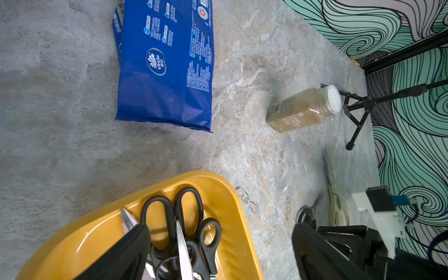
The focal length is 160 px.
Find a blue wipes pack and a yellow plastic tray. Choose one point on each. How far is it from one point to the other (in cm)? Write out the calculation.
Blue wipes pack: pixel (162, 30), depth ≈ 17.6 cm
Yellow plastic tray: pixel (78, 244), depth ≈ 14.1 cm
Offset across the image ≈ 21.3 cm
Depth offset = 17.6 - 14.1 = 3.5 cm
Straight-line distance = √(offset across the image² + depth offset²) = √(21.3² + 3.5²) = 21.6 cm
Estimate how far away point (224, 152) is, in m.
0.241
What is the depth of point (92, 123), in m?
0.162
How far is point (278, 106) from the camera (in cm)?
28.4
